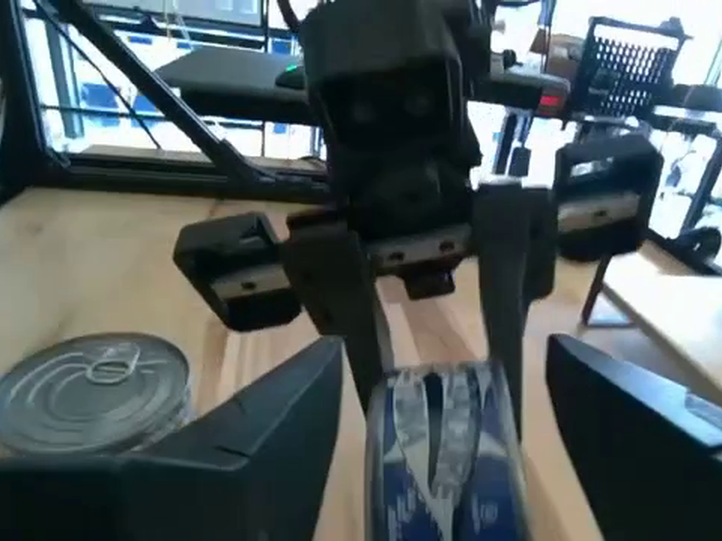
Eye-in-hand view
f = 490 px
What distance separates the spot at <656, 382> from the camera?
The depth of the spot at <656, 382> is 7.6 centimetres.
which one closer to camera, the spot at <316, 480> or the spot at <292, 250>?
Between the spot at <316, 480> and the spot at <292, 250>, the lens is nearest to the spot at <316, 480>.
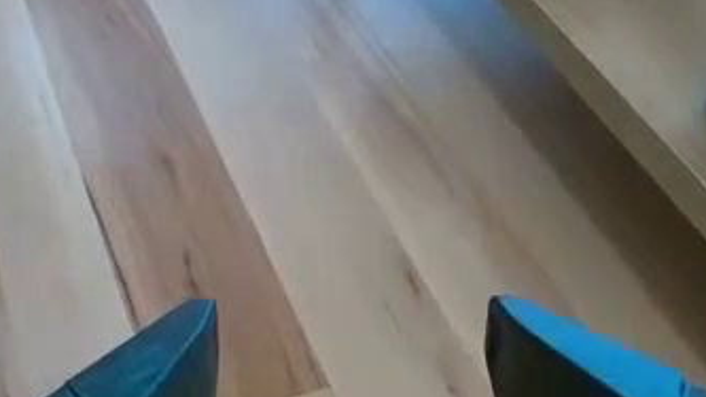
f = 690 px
What distance separates the spot at <609, 260> from the camera?
The depth of the spot at <609, 260> is 24.4 centimetres.
which one closer to camera, the spot at <316, 366> or the spot at <20, 7>?
Between the spot at <316, 366> and the spot at <20, 7>, the lens is nearest to the spot at <316, 366>.
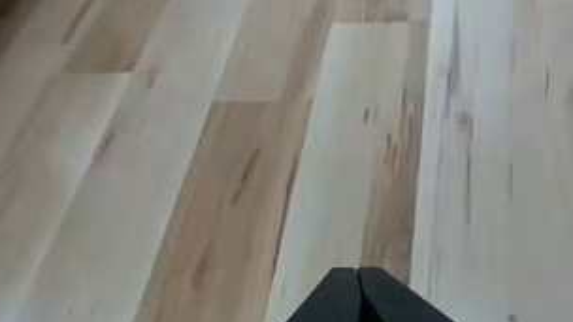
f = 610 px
What distance separates the spot at <464, 183> from the camera?
The depth of the spot at <464, 183> is 20.9 centimetres.
which one closer to camera, the spot at <536, 273> or the spot at <376, 149>?
Between the spot at <536, 273> and the spot at <376, 149>, the lens is nearest to the spot at <536, 273>.
